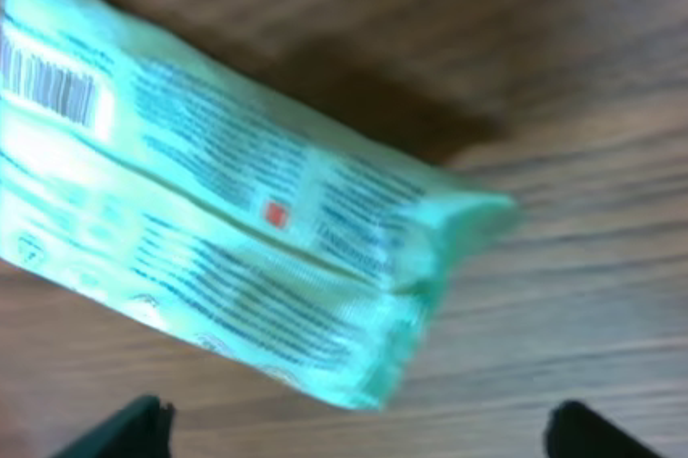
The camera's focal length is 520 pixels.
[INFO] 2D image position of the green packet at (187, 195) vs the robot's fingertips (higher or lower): higher
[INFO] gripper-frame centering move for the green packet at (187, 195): 4.3 cm to the left and 2.9 cm up
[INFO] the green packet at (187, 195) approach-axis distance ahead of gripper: 4.2 cm
